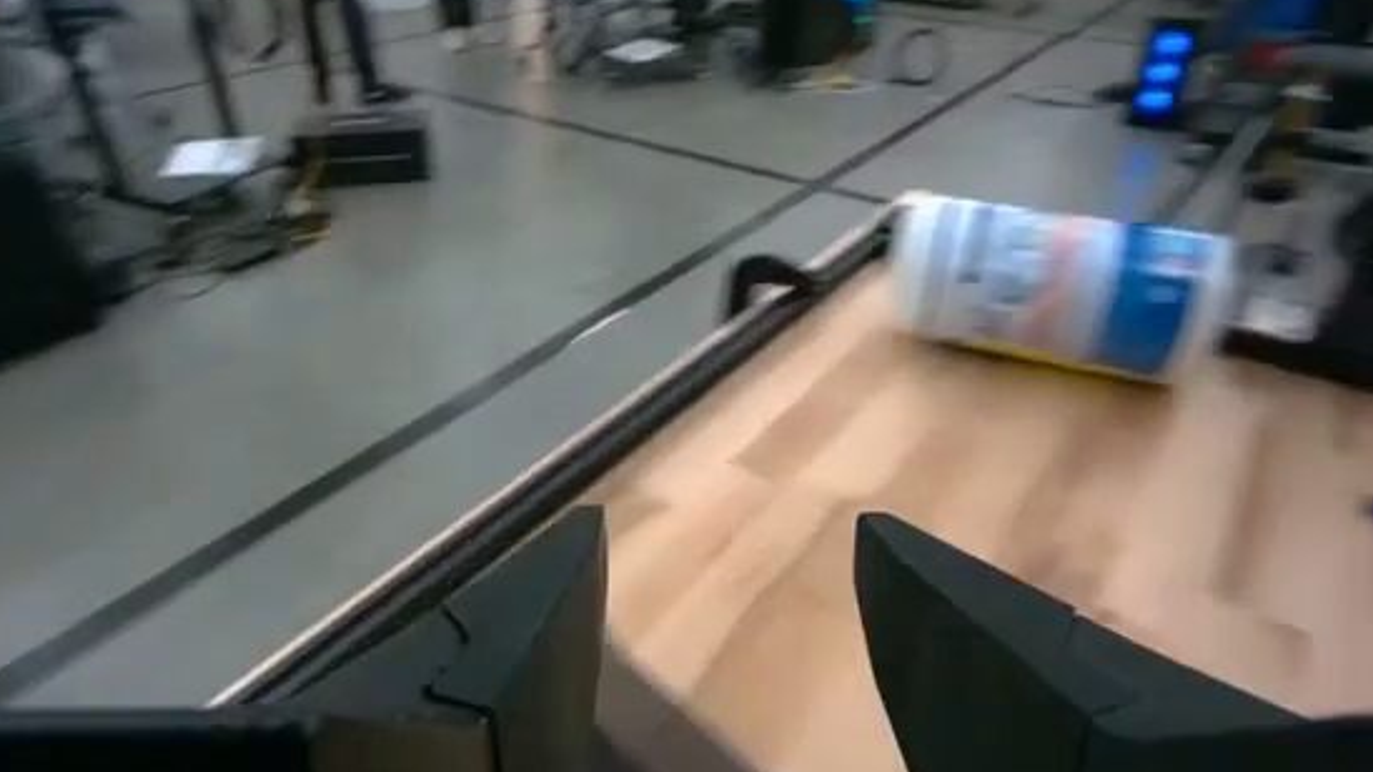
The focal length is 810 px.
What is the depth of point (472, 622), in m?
0.073
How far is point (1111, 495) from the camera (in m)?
0.485
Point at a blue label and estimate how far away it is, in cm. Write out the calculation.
Location: (1161, 264)
Edge pixels: (1130, 373), (1170, 230)
Apparent size = √((1170 − 1130)² + (373 − 230)²) = 148 px
Real size ≈ 9.7 cm
Depth = focal length × real size / apparent size = 810 × 9.7 / 148 = 53.1 cm
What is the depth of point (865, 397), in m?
0.570
